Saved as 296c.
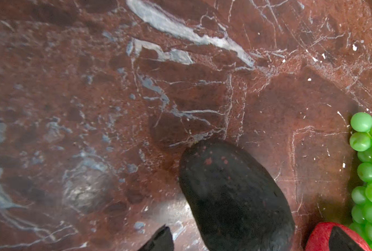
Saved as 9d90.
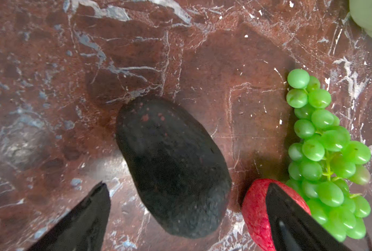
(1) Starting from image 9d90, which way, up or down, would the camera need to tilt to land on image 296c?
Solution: up
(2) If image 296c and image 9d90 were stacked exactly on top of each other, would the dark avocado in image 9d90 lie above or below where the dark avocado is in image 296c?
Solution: above
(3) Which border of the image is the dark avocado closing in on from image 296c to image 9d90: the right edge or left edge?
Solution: left edge
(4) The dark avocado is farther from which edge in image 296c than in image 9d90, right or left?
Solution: left
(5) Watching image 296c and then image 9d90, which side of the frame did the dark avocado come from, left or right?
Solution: right
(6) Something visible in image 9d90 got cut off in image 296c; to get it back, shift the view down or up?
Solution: down
